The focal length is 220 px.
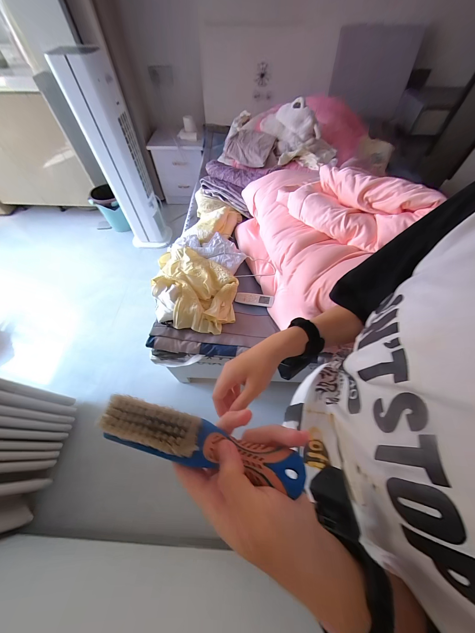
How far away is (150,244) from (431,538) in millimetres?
2043

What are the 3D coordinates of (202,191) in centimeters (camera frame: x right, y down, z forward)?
(-20.5, -72.6, 126.9)

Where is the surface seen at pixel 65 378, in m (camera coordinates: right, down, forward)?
(-1.372, 0.494, 1.749)

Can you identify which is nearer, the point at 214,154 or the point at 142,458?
the point at 142,458

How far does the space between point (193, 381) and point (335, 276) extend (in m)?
0.919

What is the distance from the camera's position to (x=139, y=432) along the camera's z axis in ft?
0.516

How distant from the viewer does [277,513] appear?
0.420 feet

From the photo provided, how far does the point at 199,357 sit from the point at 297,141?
1.372 m

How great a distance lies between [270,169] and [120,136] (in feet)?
2.848

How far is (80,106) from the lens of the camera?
3.707 ft

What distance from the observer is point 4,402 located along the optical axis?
80.2 cm

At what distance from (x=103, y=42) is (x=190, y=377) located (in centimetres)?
206.3

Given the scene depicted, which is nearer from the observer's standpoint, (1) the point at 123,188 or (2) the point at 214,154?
(1) the point at 123,188

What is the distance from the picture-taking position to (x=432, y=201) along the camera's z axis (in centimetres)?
51.2

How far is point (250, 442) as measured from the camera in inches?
6.82

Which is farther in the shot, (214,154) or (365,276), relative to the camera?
(214,154)

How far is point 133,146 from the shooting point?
138.4 cm

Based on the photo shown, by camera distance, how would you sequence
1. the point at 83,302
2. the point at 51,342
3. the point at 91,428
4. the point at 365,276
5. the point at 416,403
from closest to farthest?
the point at 416,403 < the point at 365,276 < the point at 91,428 < the point at 51,342 < the point at 83,302

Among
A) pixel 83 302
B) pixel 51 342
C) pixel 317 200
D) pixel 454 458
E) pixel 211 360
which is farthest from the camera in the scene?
pixel 83 302

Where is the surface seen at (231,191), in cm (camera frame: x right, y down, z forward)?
(-3.4, -66.8, 116.8)

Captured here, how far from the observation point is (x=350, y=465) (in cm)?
23.7

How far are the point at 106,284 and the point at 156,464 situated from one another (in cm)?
149.4

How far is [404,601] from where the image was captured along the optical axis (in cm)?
17.7
